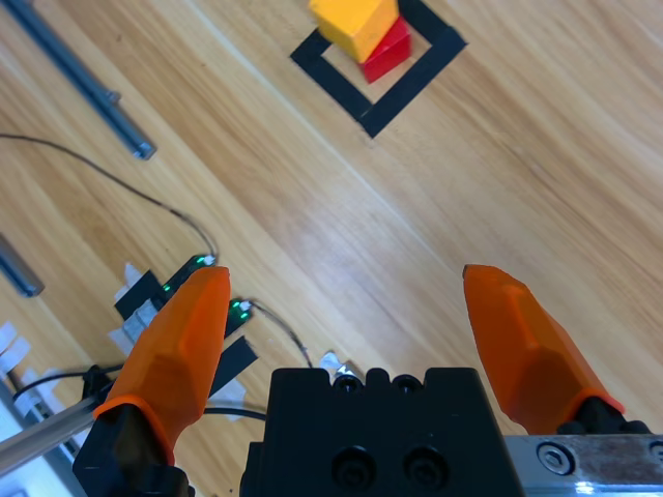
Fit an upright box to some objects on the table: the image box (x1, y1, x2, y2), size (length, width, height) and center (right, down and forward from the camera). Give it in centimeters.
red block: [359, 17, 411, 83], [4.2, 1.4, 4.1], [4.3, -14.4, 30.9] cm

